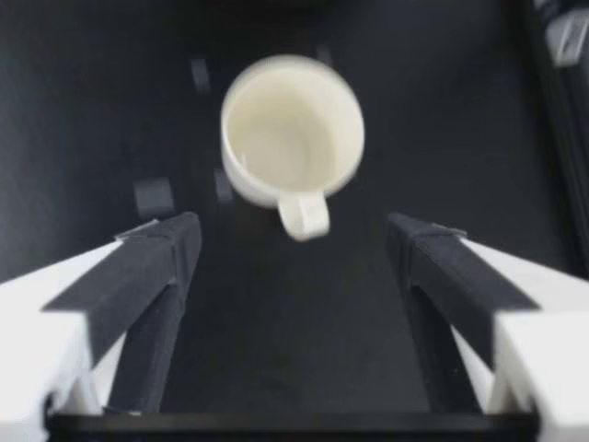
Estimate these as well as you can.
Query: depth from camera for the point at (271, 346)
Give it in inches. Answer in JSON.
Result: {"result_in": 15.4}
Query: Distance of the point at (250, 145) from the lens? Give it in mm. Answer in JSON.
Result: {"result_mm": 402}
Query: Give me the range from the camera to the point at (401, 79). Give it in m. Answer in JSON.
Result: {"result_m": 0.433}
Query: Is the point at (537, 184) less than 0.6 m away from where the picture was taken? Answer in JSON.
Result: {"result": true}
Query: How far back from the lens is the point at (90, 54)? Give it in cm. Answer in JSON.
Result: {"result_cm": 38.6}
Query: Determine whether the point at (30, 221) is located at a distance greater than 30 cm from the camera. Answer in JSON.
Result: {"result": true}
